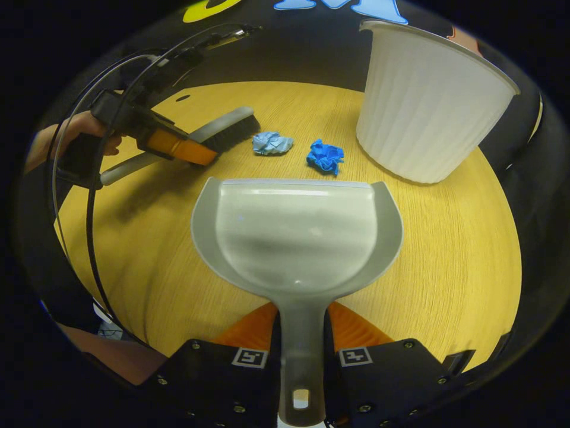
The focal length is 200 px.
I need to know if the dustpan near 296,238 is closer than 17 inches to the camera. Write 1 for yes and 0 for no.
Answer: 1
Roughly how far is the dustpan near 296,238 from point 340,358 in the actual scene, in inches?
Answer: About 5.0 inches.
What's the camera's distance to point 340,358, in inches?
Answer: About 2.3 inches.
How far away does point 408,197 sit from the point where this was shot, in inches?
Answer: About 8.8 inches.
